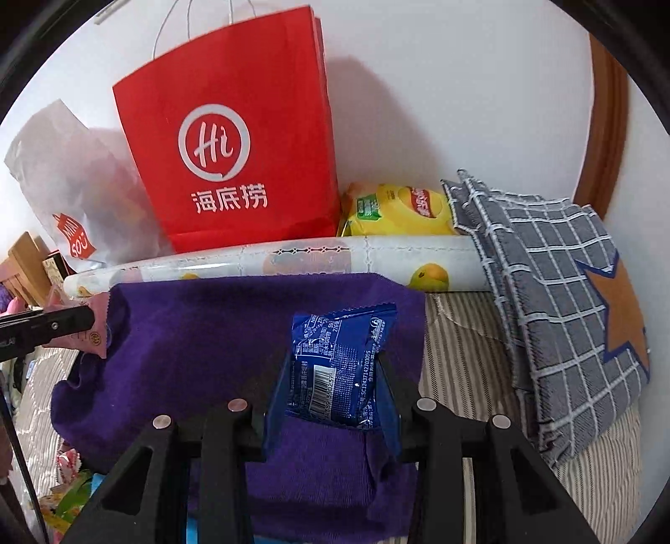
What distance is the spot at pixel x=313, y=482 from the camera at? 0.14 m
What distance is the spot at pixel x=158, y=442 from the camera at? 0.05 m
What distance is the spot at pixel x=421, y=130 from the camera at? 0.28 m
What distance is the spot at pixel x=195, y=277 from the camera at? 0.24 m
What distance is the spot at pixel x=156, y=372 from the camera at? 0.20 m
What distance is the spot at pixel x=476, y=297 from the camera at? 0.25 m
